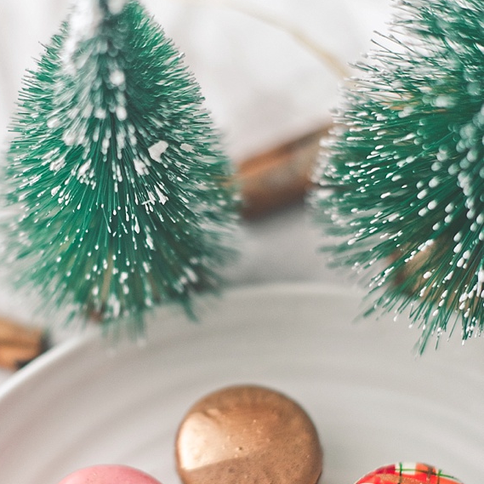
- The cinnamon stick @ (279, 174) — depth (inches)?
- 15.4 inches
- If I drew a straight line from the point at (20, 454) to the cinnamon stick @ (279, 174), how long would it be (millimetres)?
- 125 millimetres
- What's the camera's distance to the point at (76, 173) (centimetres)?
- 29.7 centimetres
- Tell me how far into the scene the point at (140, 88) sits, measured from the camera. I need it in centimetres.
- 28.8 centimetres
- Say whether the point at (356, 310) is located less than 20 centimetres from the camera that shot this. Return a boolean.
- false
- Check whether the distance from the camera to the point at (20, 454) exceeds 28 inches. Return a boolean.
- false
